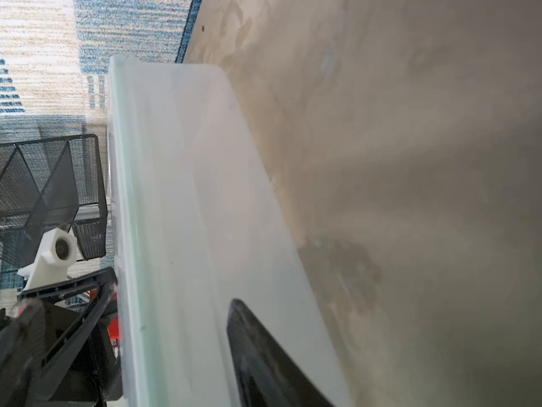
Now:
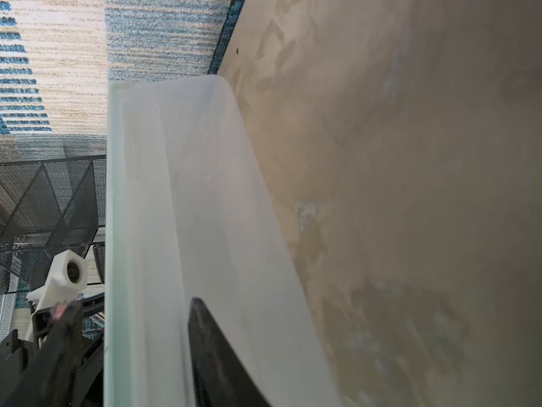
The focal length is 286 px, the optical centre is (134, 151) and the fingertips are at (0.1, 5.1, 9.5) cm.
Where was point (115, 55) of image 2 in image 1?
[85, 33]
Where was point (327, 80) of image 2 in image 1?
[278, 57]
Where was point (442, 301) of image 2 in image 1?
[362, 252]
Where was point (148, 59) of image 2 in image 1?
[119, 37]
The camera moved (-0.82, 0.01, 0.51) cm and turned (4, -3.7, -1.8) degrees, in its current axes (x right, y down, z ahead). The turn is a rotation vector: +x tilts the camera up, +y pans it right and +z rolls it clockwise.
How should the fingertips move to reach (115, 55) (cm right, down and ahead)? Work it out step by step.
In image 1: (85, 33)
Lens distortion: small
Corrected for the turn = (85, 33) rotated by (-4, 3.7, 1.8) degrees = (108, 55)
Shift in x = 108 - 115 = -7 px, too small to triangulate
Depth by eye ≈ 30.3 cm
Right of the camera ≈ -2.0 cm
Down from the camera ≈ -9.4 cm
Offset = (right, down, depth) - fingertips = (-2.0, -9.4, 30.3) - (0.1, 5.1, 9.5) = (-2.1, -14.5, 20.8) cm
Would closing now pinch that exact spot? no
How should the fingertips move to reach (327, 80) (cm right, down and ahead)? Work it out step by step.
In image 1: (278, 57)
Lens distortion: small
Corrected for the turn = (278, 57) rotated by (-4, 3.7, 1.8) degrees = (301, 81)
Shift in x = 301 - 327 = -26 px
Pixels from centre = 301 - 134 = 167 px
Depth = (focal length * move right - pixels from centre * move ahead) / shift = (286 * (-0.82) - 167 * 0.51) / (-26) = (-234.52 - 85.17) / (-26) = -319.69 / (-26) = 12.3 cm
Right of the camera ≈ 8.3 cm
Down from the camera ≈ -2.9 cm
Offset = (right, down, depth) - fingertips = (8.3, -2.9, 12.3) - (0.1, 5.1, 9.5) = (8.2, -8.0, 2.8) cm
Would closing now pinch that exact spot? no
